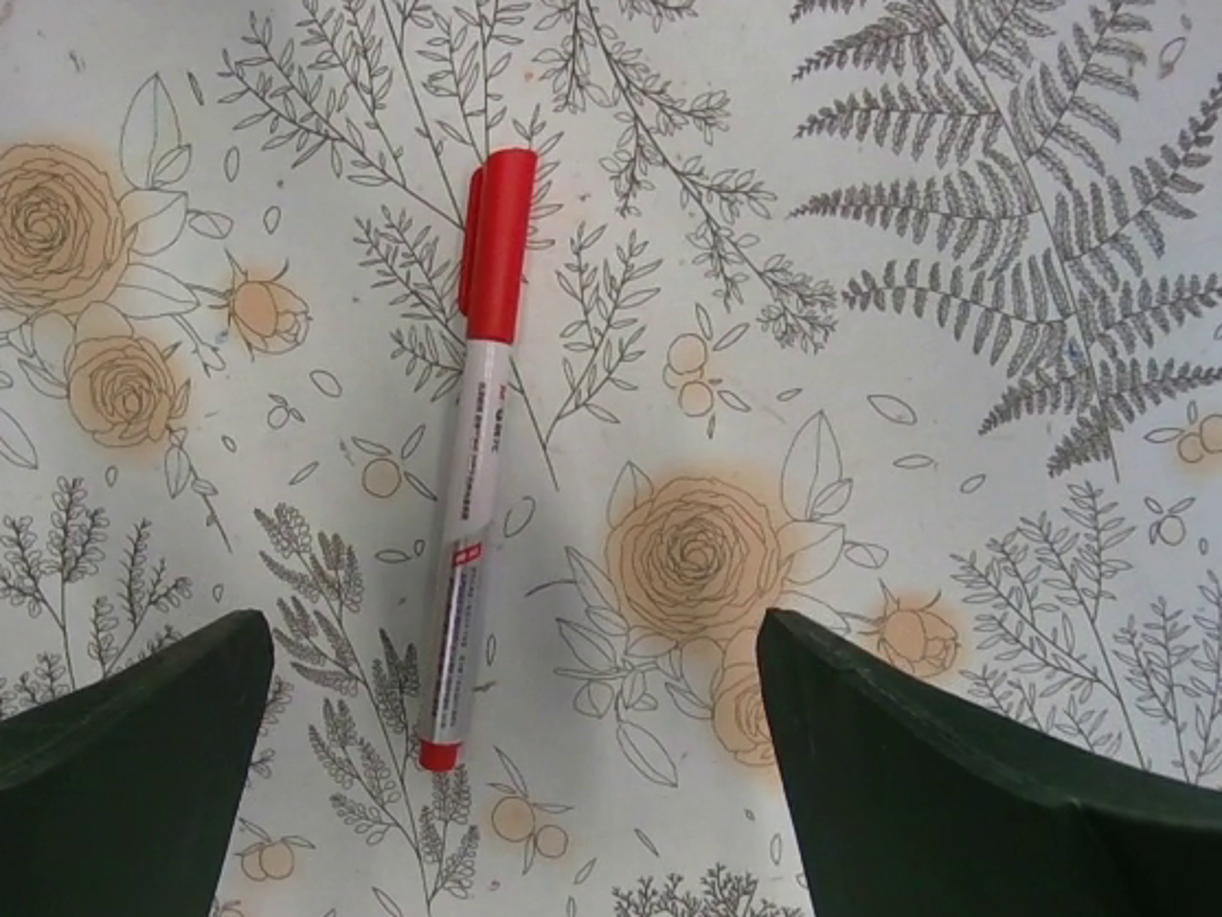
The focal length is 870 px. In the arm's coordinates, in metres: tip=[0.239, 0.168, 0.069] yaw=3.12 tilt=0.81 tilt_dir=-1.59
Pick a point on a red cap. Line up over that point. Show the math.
Red cap: pixel (503, 185)
Spot straight below the gripper: (517, 584)
Gap right in the picture ≈ -0.003 m
Gap up in the picture ≈ 0.089 m
Picture right, in the arm's axes = (cos(yaw), sin(yaw)) = (cos(3.12), sin(3.12)) = (-1.000, 0.022)
Picture up, in the arm's axes = (-sin(yaw), cos(yaw)) = (-0.022, -1.000)
Move = gap right · picture right + gap up · picture up = -0.003 · (-1.000, 0.022) + 0.089 · (-0.022, -1.000) = (0.001, -0.089) m
Goal = tip + move = (0.239, 0.168) + (0.001, -0.089) = (0.240, 0.079) m
Length of the move = √(0.001² + (-0.089)²) = 0.089 m
Lined up before moving (within 0.02 m)? 0.089 ≥ 0.02, so no
